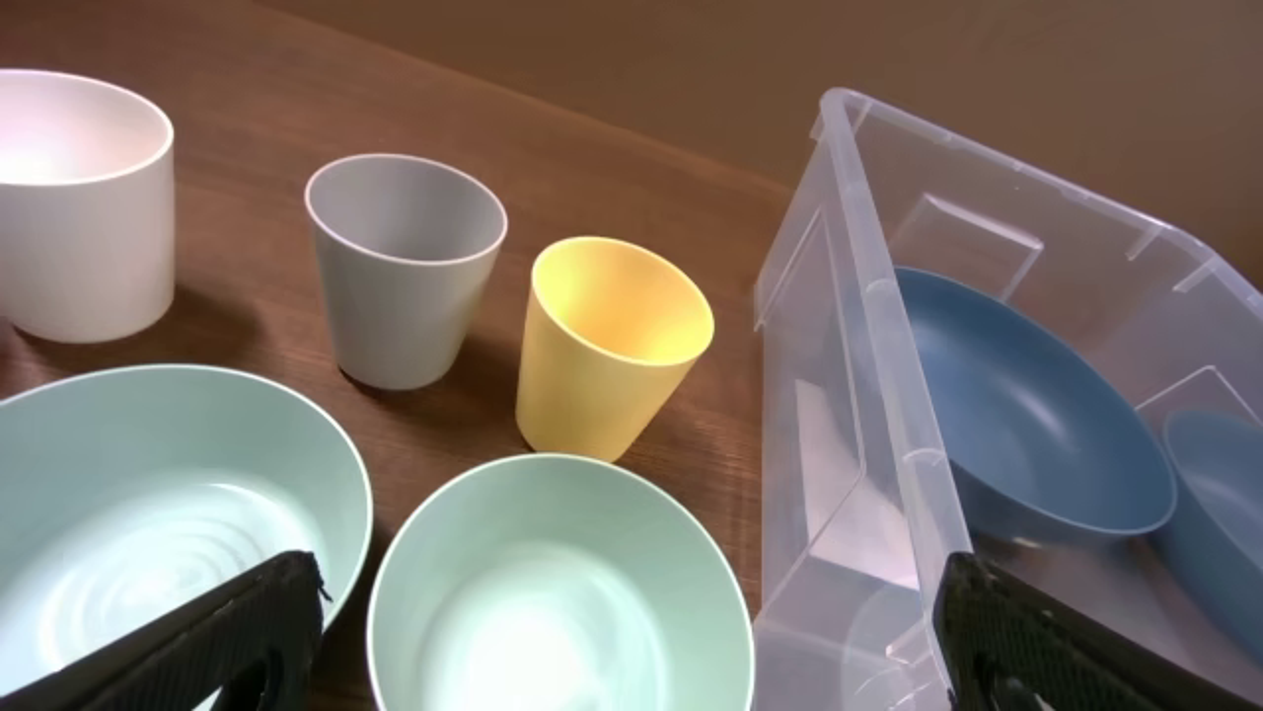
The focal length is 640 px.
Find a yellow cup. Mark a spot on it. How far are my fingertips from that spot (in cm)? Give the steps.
Where the fingertips would meet: at (627, 583), depth ≈ 9.5 cm
Yellow cup: at (620, 322), depth ≈ 30.2 cm
Forward = object depth - fingertip depth = 30.2 - 9.5 = 20.7 cm
Right of the fingertips ≈ -0.5 cm
Down from the fingertips ≈ -5.0 cm
Total distance = sqrt(forward^2 + right^2 + down^2) = sqrt(20.7^2 + (-0.5)^2 + (-5.0)^2) = 21.3 cm
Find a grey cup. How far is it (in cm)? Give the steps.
Position in the image: (409, 224)
Edges: (396, 154), (437, 377)
Span in pixels = sqrt((437 - 396)^2 + (377 - 154)^2) = 227 px
True span ≈ 10.0 cm
Depth = focal length * true span / span in pixels = 640 * 10.0 / 227 = 28.2 cm
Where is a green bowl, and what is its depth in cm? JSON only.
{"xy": [559, 603], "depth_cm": 24.3}
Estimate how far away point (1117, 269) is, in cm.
42.8
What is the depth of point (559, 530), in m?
0.250
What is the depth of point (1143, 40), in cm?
51.6
